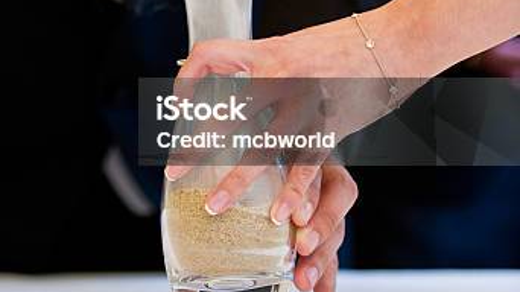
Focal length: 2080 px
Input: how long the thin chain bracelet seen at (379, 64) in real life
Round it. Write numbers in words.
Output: five centimetres
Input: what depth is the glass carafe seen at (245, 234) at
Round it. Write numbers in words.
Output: one hundred four centimetres
